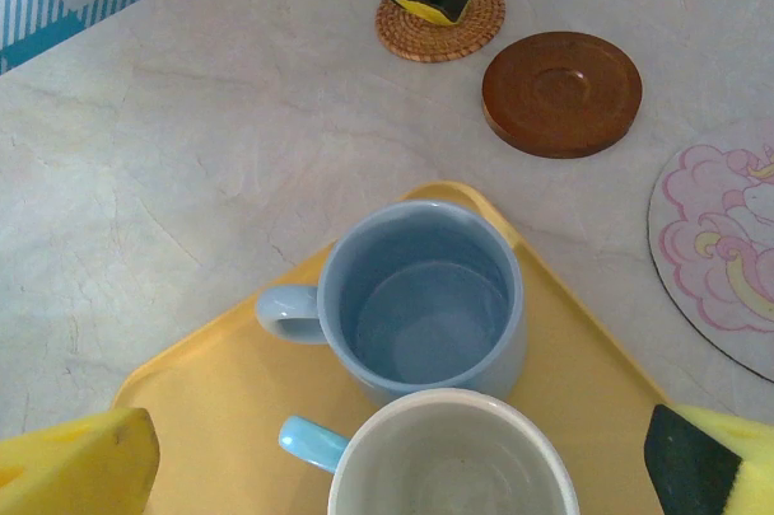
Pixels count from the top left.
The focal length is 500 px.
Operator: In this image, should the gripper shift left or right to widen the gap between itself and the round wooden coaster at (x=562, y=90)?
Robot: Left.
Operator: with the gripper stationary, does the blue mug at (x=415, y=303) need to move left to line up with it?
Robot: Yes.
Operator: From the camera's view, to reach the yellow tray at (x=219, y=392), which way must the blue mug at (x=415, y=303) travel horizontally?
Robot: Left.
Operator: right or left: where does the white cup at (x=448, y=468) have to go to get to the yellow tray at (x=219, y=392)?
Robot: Left.
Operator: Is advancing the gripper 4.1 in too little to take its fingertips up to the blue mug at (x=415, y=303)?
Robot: Yes.
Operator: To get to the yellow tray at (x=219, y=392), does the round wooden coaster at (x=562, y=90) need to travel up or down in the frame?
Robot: Down.
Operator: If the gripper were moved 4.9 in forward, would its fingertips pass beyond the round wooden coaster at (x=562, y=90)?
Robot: No.
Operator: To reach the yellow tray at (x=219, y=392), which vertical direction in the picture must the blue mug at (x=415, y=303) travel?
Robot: Down.
